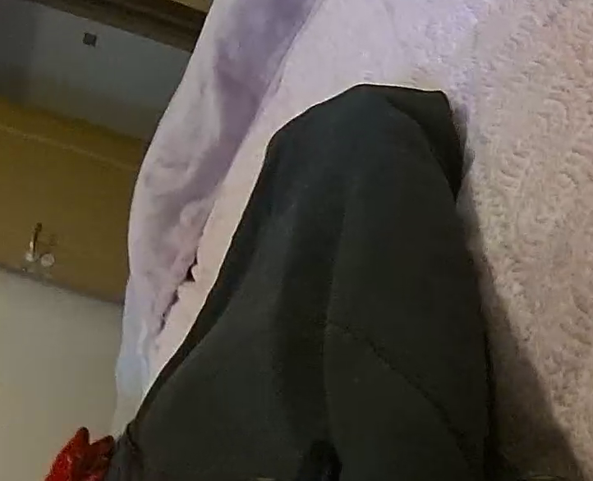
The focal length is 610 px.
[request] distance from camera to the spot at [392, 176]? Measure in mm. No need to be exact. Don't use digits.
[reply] One hundred sixty millimetres
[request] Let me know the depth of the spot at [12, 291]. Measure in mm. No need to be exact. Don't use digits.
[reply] Two thousand fifty-one millimetres
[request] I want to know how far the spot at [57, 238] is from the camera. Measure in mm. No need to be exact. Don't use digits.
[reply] Two thousand seventy-six millimetres
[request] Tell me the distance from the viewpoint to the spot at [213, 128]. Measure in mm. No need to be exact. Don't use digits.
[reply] Six hundred fifty-seven millimetres
